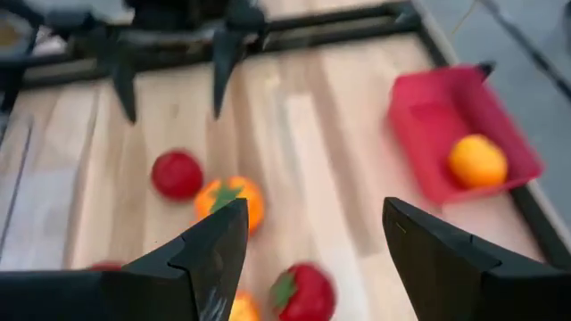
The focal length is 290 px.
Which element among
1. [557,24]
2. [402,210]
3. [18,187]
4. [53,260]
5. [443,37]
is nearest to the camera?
[402,210]

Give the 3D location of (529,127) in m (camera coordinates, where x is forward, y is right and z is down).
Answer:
(1.433, 1.194, -0.190)

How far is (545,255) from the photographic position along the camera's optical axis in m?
0.352

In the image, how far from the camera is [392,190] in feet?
1.308

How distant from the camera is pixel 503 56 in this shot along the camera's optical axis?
65.50 inches

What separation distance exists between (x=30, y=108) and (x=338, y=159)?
52.2cm

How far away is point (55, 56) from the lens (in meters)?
0.511

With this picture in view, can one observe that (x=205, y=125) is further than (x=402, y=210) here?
Yes

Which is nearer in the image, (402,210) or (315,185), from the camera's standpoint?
(402,210)

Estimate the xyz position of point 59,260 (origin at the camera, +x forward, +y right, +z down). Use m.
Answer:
(0.365, -0.295, 0.122)

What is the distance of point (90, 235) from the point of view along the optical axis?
1.246 feet

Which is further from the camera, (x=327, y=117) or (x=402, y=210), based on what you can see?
(x=327, y=117)

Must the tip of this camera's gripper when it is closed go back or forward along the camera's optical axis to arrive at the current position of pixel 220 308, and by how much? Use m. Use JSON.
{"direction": "back", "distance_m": 0.030}

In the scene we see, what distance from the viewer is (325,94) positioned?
47.9 cm

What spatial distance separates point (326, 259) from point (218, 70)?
24.9 centimetres

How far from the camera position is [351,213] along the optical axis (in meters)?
0.385

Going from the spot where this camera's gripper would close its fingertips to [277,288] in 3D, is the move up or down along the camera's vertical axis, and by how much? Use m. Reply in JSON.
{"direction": "down", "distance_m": 0.116}

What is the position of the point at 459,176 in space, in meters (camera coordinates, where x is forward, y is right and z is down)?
(0.382, 0.225, 0.016)

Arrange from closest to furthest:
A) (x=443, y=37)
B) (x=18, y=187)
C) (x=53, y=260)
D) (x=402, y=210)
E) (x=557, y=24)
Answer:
(x=402, y=210)
(x=53, y=260)
(x=18, y=187)
(x=443, y=37)
(x=557, y=24)

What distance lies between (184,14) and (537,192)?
46.7cm

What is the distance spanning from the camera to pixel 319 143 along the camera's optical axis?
43.7cm

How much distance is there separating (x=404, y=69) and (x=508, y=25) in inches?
73.47

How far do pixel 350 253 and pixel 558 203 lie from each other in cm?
27.4

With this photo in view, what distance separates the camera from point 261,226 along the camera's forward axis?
38.0 centimetres

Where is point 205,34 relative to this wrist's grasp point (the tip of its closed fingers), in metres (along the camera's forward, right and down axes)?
(0.166, -0.092, -0.143)

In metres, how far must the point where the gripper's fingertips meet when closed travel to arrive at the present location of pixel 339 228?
0.280

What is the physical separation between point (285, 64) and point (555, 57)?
1.957m
